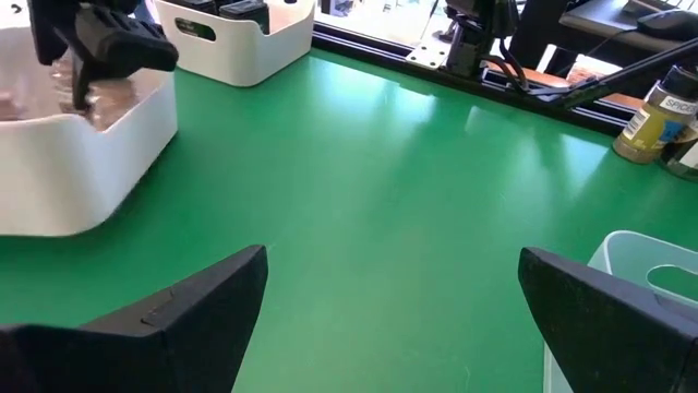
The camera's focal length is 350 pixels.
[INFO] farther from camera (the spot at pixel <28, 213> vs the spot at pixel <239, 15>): The spot at pixel <239, 15>.
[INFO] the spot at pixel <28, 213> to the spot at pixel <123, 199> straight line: 6 centimetres.
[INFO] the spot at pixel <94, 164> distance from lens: 23 centimetres.
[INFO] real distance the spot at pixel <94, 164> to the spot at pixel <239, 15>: 26 centimetres.
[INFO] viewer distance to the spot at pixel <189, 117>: 38 centimetres.
